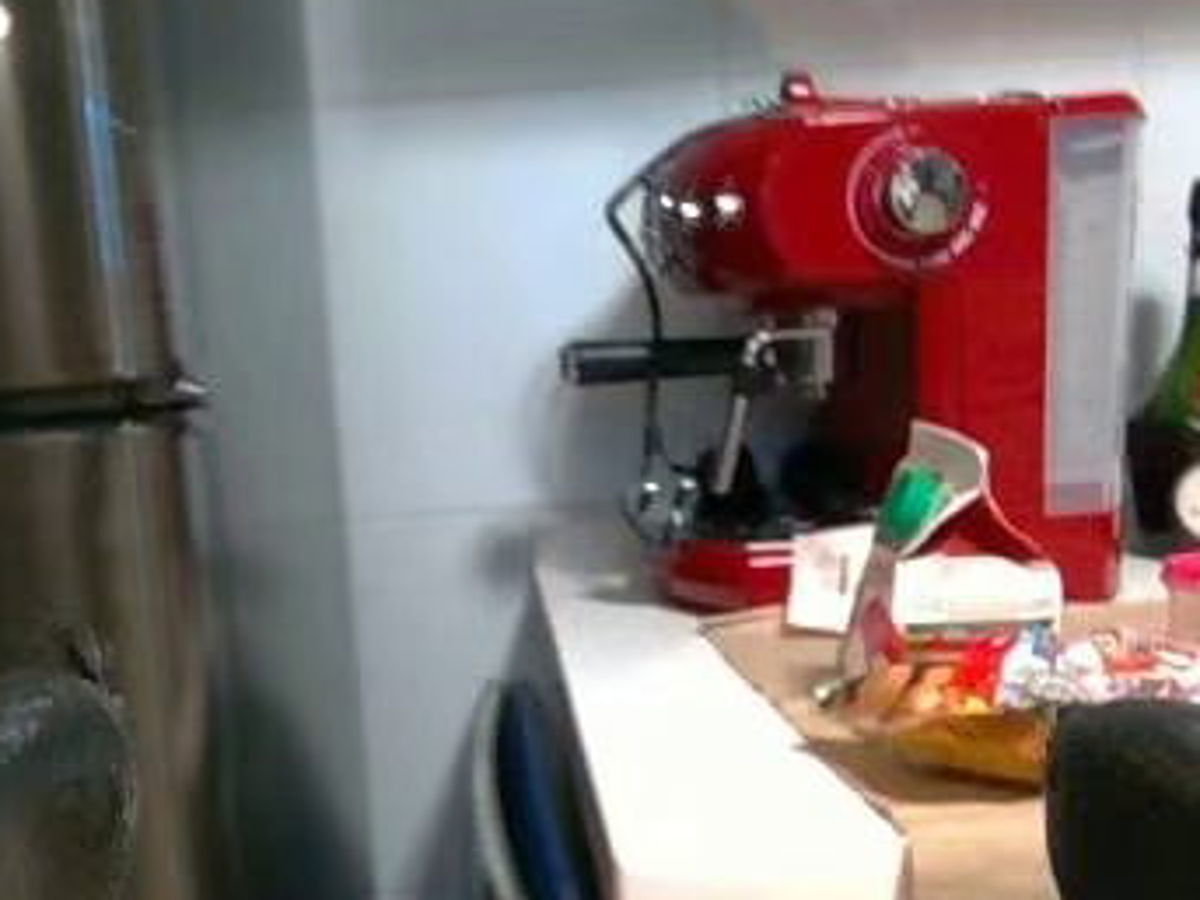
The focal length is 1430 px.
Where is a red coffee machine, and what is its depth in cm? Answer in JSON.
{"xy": [918, 260], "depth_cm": 73.6}
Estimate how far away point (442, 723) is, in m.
1.00
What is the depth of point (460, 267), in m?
0.93
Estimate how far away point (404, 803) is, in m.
1.01
